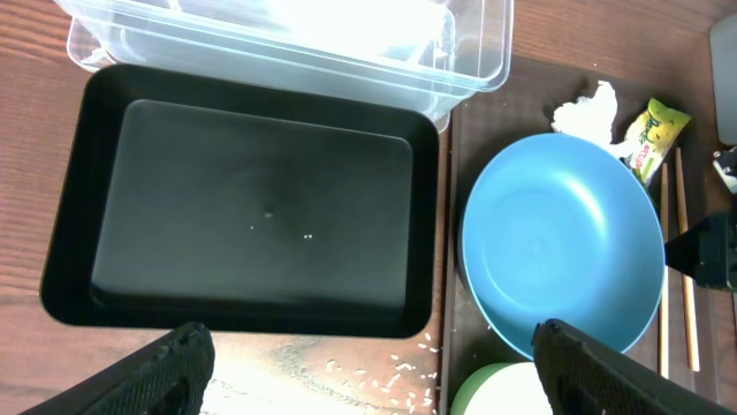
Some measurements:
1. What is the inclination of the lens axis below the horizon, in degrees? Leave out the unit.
75
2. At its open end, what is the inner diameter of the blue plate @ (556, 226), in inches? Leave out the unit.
7
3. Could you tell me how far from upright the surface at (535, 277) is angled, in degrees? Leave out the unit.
89
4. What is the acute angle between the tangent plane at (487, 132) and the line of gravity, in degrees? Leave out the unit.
90
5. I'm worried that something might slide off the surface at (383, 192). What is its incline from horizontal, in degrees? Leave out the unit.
0
